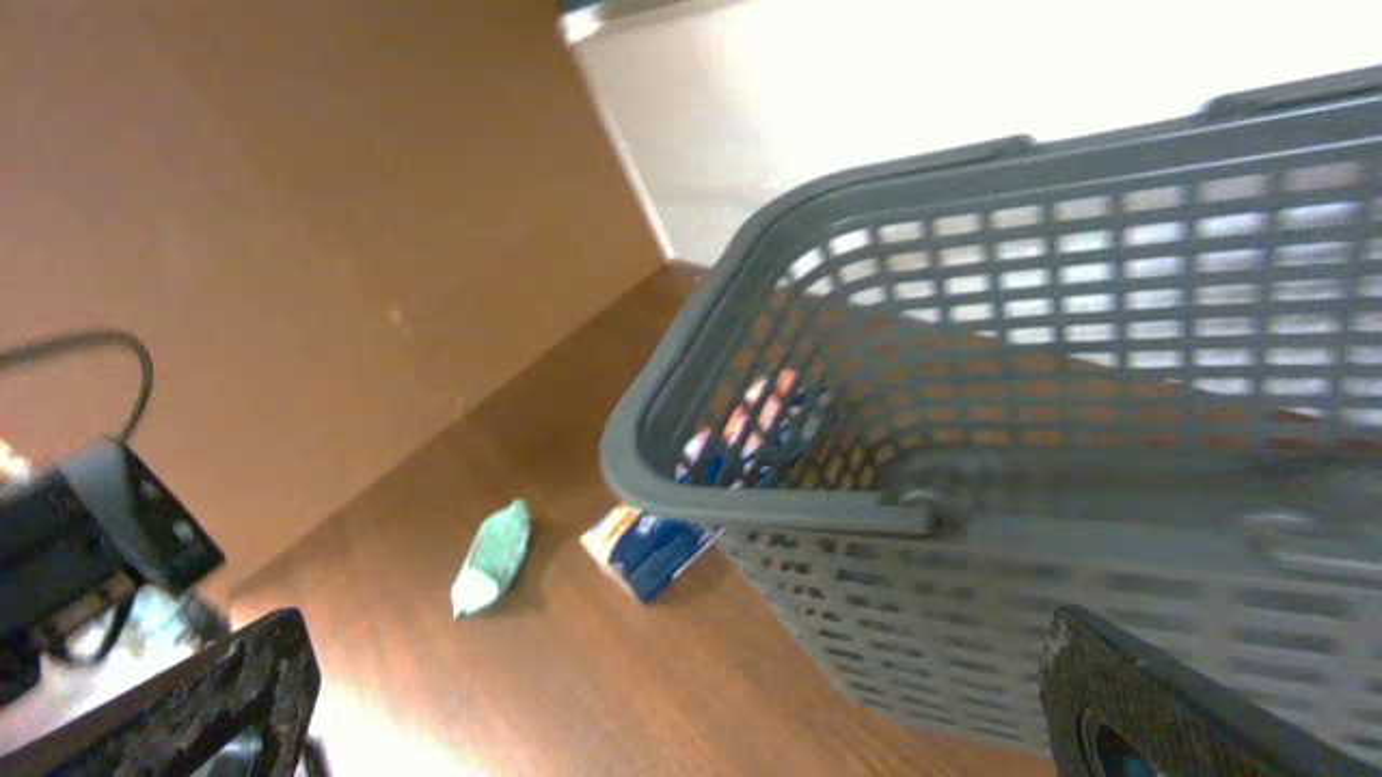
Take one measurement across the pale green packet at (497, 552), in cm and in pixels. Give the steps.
Actual size: about 12.5 cm
Endpoints: (469, 615), (521, 499)
Apparent size = sqrt((521 - 469)^2 + (615 - 499)^2) = 127 px
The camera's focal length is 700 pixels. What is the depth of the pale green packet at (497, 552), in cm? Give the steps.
Depth = focal length * actual size / apparent size = 700 * 12.5 / 127 = 68.9 cm
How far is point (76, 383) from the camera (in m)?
0.768
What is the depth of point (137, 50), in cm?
71.9
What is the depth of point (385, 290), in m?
0.930
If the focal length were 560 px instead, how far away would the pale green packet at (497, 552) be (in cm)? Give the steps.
Depth = focal length * actual size / apparent size = 560 * 12.5 / 127 = 55.1 cm
